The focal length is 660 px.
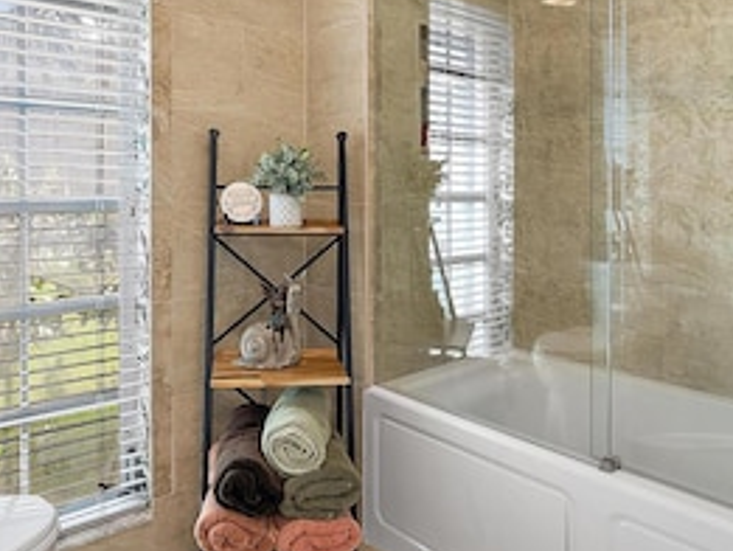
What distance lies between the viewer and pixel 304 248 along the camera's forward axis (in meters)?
2.28

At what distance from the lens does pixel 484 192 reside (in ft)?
7.48

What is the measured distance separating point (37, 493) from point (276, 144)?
128cm

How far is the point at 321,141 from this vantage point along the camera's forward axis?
2247 millimetres

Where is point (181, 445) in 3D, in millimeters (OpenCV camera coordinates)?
(-596, 516, 2093)

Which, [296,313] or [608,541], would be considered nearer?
[608,541]

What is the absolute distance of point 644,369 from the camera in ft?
6.52

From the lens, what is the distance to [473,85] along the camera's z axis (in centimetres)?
224

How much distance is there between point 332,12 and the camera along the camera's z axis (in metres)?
2.16

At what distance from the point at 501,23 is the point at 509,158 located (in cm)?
47

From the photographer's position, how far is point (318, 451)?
175cm

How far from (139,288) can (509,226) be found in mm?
1231

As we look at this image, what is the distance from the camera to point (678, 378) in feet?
6.73

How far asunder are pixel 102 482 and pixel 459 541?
105 cm

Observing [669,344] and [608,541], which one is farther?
[669,344]

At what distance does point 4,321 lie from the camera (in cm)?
171

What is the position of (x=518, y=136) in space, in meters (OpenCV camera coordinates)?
(0.49, -0.48, 2.22)

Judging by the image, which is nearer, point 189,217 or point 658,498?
point 658,498

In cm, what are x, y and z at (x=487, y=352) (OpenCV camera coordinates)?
(39, 24, 232)

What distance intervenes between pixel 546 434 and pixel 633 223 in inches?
26.3

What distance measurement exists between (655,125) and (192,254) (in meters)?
1.47
